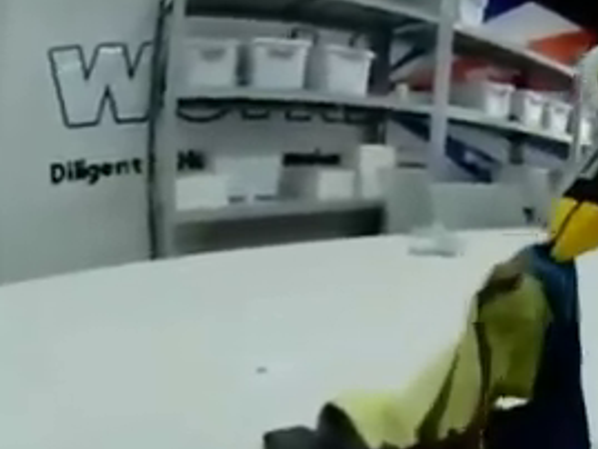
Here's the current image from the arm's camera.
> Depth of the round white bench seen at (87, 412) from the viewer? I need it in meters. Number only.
0.40
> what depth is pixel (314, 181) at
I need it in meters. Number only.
2.53
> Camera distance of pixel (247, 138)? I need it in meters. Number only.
2.82
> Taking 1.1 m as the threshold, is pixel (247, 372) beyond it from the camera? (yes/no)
no
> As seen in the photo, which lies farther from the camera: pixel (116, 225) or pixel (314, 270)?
pixel (116, 225)
